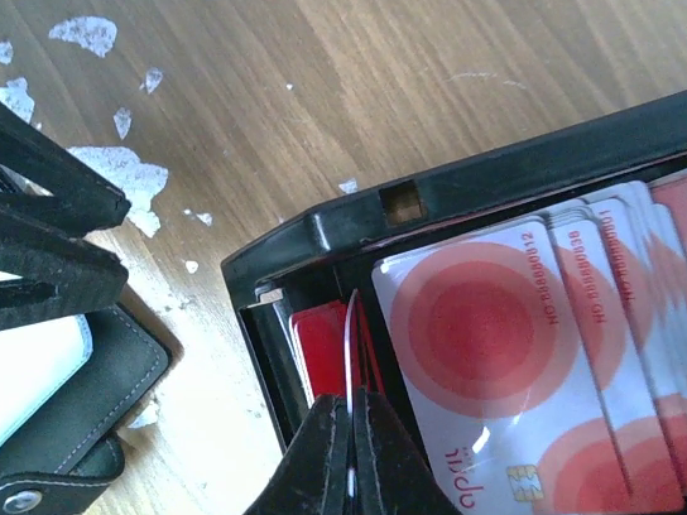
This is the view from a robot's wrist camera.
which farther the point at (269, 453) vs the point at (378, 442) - the point at (269, 453)
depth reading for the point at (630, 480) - 5.5in
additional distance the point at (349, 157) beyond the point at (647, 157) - 3.4in
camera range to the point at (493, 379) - 5.8in
